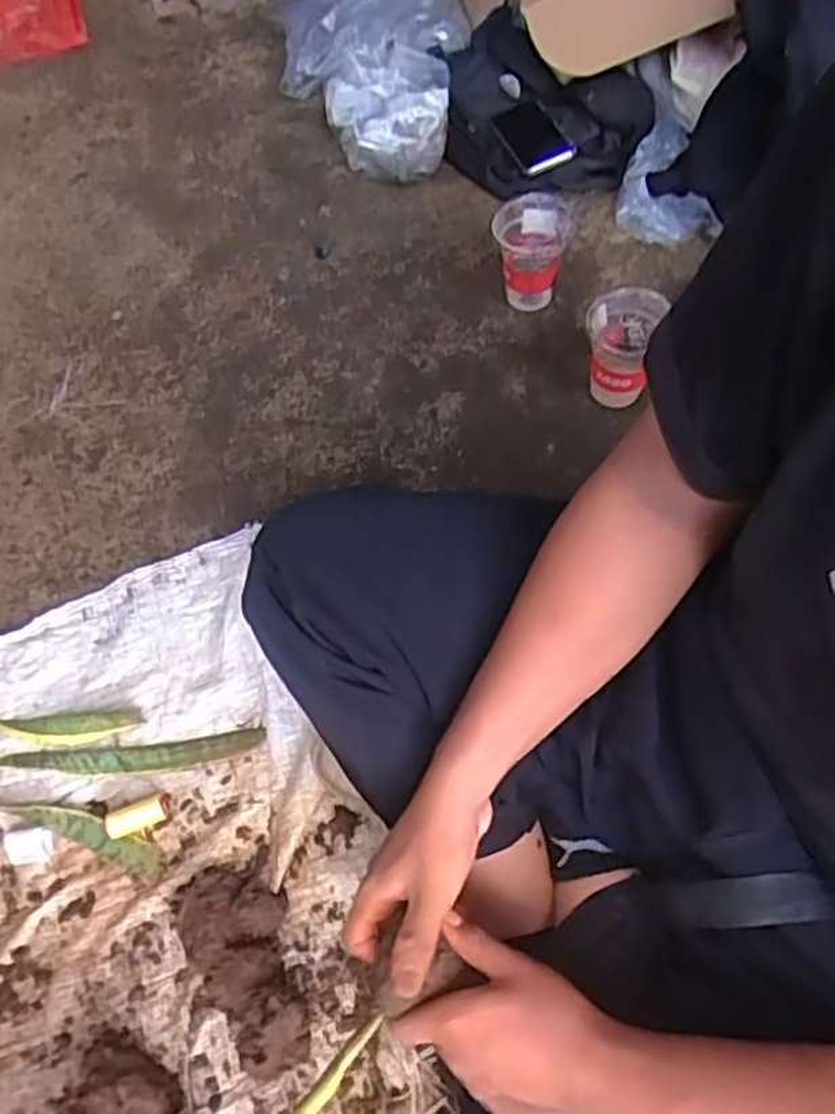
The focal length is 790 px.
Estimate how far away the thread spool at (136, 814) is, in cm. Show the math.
Edges: (105, 833), (169, 807)
True span ≈ 6.3 cm
Span in pixels = √((169 − 105)² + (833 − 807)²) = 69 px
Distance from the camera = focal length × true span / span in pixels = 790 × 6.3 / 69 = 72.1 cm
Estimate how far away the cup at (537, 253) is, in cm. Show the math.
Edges: (530, 192), (530, 313)
True span ≈ 14.6 cm
Span in pixels = 313 − 192 = 121 px
Distance from the camera = focal length × true span / span in pixels = 790 × 14.6 / 121 = 95.3 cm
